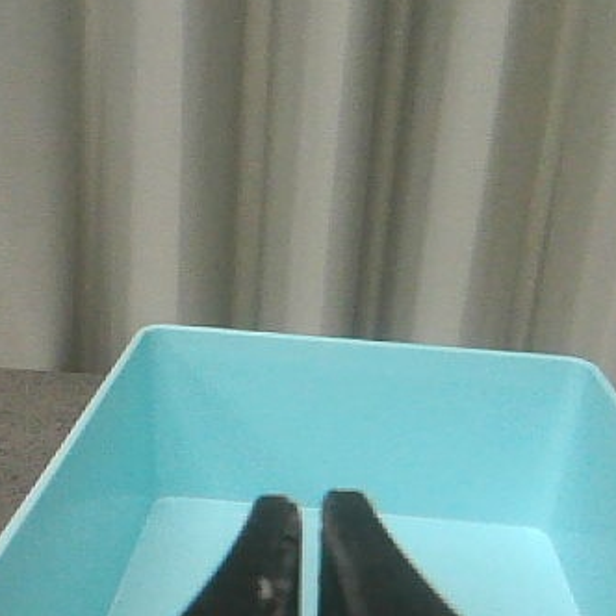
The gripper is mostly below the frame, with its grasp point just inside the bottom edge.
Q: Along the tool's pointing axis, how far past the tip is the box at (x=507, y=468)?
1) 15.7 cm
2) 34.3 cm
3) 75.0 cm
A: 2
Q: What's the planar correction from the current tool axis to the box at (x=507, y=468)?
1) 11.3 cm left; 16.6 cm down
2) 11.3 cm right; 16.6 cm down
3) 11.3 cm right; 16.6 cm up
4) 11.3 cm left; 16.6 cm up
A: 2
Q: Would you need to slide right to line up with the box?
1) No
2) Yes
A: 2
